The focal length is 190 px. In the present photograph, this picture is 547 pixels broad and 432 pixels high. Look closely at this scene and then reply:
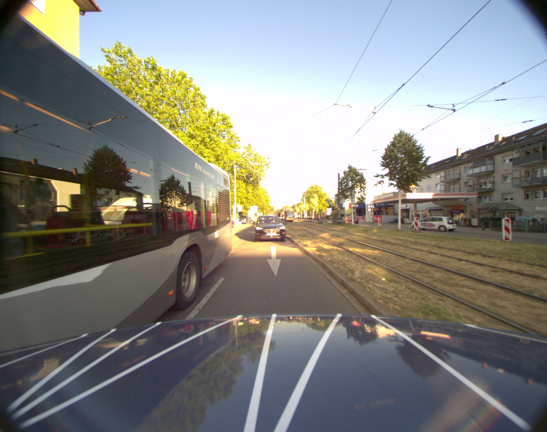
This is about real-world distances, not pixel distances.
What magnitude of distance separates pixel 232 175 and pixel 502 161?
146 ft

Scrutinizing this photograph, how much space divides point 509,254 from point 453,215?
1693 inches

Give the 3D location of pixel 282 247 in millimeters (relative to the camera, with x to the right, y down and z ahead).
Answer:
(404, 1543, 10252)

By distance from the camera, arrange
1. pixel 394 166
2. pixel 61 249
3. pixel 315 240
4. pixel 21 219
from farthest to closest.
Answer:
1. pixel 394 166
2. pixel 315 240
3. pixel 61 249
4. pixel 21 219

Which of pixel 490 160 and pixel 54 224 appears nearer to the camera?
pixel 54 224

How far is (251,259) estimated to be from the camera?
7633 millimetres

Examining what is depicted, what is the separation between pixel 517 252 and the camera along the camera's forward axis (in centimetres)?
774

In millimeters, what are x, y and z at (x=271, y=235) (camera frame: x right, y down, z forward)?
(-188, 1028, 11348)

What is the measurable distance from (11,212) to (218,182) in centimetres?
362

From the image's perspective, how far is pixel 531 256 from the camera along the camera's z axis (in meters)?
7.03

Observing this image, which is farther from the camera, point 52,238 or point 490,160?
point 490,160

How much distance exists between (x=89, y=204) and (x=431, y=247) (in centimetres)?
1333

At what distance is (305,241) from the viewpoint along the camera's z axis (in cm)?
1173

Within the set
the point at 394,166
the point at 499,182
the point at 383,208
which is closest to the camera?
the point at 394,166

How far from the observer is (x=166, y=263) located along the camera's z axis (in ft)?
8.80

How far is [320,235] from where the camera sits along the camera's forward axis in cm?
1591

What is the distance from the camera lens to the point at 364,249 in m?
9.54

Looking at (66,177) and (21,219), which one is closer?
(21,219)

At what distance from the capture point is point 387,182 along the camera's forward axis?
17.0 metres

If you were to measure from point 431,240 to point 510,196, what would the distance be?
105ft

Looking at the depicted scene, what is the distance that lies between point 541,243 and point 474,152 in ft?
125

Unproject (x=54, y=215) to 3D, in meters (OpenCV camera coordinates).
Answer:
(-3.73, -0.04, 3.25)

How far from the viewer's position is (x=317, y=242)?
1152 cm
